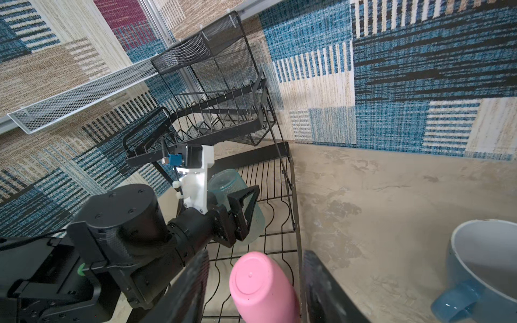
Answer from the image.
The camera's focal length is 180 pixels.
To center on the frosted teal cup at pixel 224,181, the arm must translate left.
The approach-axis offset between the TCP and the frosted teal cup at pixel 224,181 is 0.205 m.
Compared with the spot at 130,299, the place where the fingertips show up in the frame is higher.
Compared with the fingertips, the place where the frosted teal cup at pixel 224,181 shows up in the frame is higher.
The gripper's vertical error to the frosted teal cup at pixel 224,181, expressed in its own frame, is 0.085 m down.
